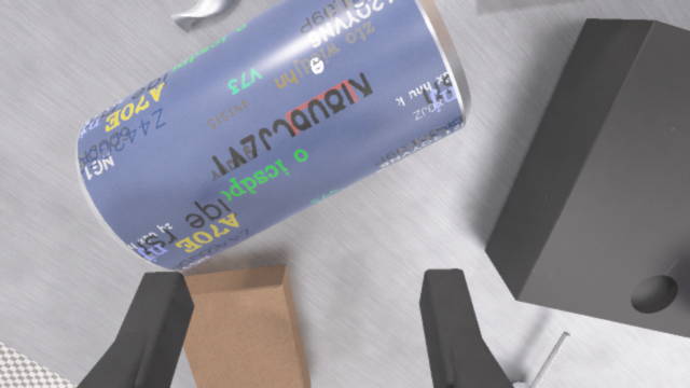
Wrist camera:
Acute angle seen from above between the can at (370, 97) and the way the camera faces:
64 degrees
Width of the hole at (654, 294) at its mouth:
1.9 centimetres
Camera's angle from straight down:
23 degrees
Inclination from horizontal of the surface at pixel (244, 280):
90 degrees
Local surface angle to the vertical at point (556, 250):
90 degrees
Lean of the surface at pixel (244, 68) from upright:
49 degrees
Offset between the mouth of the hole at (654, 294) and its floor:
0.5 centimetres
